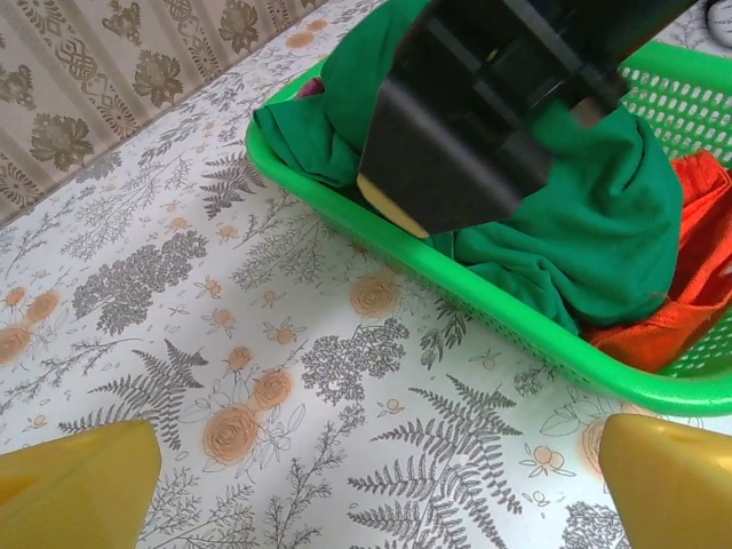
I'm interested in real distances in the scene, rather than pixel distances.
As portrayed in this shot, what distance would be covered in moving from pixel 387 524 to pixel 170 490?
147mm

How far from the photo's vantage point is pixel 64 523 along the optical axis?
6.8cm

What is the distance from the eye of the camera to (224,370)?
342 millimetres

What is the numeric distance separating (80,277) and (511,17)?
440 mm

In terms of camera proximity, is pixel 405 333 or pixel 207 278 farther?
pixel 207 278

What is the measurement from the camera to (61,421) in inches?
13.32

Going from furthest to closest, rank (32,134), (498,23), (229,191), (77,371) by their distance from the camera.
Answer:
(32,134)
(229,191)
(77,371)
(498,23)

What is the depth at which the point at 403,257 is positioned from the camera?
262mm

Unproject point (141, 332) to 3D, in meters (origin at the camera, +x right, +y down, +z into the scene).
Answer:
(-0.193, 0.048, 0.374)

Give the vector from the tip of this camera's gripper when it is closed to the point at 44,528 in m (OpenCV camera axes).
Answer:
(-0.049, 0.003, -0.029)

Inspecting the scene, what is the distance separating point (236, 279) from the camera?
1.280ft

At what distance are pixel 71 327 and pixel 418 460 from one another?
1.049 ft

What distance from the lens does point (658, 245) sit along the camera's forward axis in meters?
0.241

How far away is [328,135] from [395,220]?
7.14 inches

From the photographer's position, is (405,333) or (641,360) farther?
(405,333)

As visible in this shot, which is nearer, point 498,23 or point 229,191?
point 498,23

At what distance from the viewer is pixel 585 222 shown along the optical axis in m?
0.246

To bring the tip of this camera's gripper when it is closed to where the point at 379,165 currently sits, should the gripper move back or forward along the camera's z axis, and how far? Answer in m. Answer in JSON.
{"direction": "forward", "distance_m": 0.065}

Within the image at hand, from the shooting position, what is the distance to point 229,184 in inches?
18.27

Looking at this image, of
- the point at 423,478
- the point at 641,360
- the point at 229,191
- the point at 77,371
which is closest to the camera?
the point at 641,360

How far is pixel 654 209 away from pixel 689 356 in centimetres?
8.6

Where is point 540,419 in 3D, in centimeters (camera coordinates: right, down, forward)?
(11.0, 9.3, 28.7)

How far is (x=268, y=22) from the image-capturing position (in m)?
0.651

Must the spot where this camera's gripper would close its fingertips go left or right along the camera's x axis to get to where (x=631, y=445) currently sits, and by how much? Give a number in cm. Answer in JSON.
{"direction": "right", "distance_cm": 4.8}

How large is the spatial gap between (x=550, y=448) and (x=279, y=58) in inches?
22.10

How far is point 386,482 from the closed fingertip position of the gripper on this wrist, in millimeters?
210

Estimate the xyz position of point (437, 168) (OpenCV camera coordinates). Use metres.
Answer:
(0.023, -0.036, 0.149)
